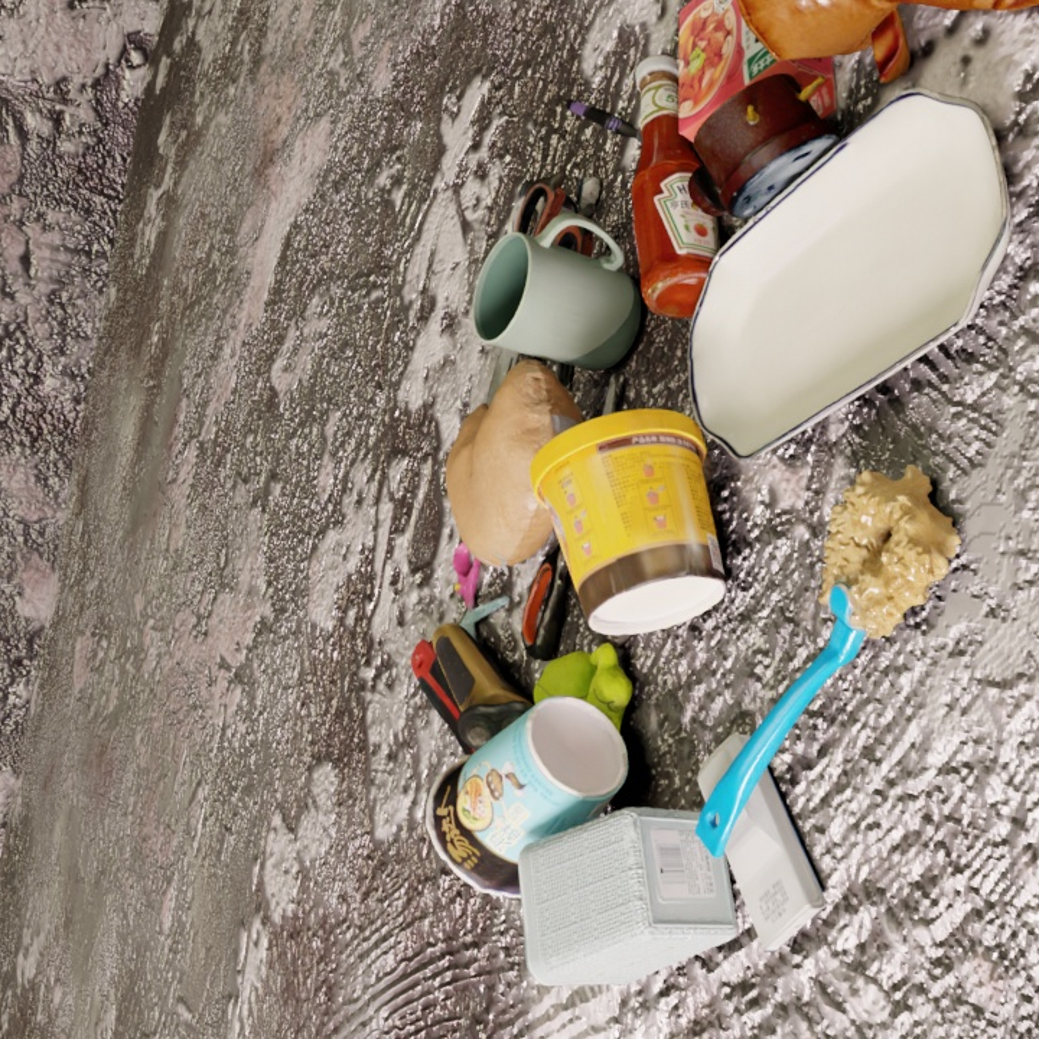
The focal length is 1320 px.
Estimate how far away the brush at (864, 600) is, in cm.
74.5
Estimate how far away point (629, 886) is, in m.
0.78
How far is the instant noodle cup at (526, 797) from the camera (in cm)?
90.5
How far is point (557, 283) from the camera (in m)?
0.95
